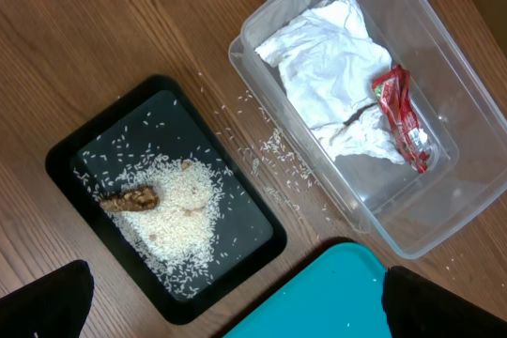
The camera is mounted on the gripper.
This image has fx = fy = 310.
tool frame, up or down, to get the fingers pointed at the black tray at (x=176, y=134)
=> down
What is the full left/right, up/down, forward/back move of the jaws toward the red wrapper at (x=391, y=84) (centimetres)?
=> right: 19.0 centimetres, up: 0.1 centimetres, forward: 31.9 centimetres
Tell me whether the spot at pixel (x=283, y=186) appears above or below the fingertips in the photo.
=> above
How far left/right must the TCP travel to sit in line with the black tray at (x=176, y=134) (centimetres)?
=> left: 8.4 centimetres
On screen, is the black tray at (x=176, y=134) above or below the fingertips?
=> above
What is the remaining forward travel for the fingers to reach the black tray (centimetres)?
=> 30.8 centimetres
